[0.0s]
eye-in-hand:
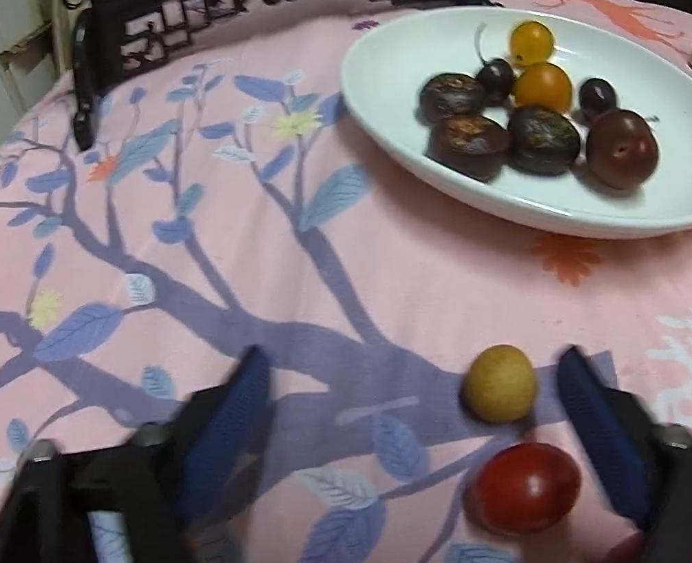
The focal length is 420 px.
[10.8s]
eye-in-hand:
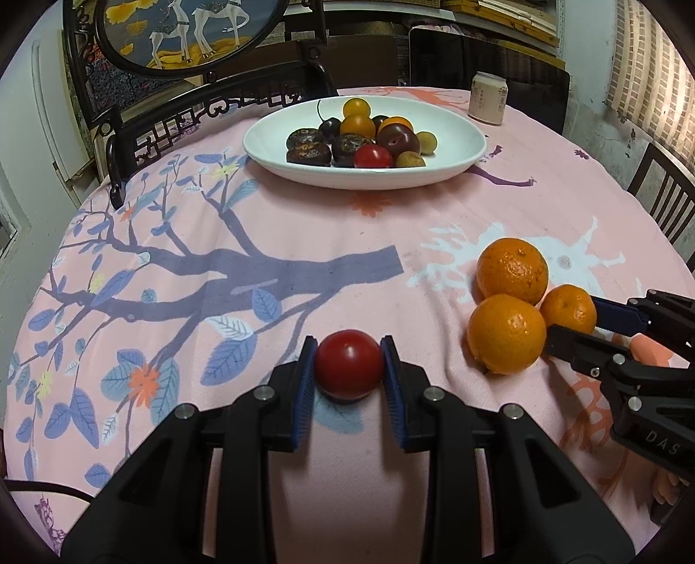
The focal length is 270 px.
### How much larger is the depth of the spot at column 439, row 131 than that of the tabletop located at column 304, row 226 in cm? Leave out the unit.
9.7

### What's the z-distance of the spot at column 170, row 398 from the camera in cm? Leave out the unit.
10.8

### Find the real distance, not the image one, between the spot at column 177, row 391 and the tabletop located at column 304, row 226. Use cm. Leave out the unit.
13.7

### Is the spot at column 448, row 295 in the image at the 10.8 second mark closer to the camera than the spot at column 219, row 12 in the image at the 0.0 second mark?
yes

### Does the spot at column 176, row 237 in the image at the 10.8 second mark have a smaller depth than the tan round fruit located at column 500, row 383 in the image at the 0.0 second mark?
no

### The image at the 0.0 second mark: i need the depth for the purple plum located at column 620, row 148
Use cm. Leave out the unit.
15.8

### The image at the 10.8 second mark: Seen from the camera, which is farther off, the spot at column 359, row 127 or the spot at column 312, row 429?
spot at column 359, row 127

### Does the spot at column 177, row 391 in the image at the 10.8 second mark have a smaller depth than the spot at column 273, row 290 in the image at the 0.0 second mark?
yes

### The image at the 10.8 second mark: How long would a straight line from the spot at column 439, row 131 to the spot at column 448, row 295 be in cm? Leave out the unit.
24.1

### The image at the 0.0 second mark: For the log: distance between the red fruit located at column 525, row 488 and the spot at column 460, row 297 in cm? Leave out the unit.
8.3

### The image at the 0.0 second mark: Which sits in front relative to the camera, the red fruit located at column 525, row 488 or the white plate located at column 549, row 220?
red fruit

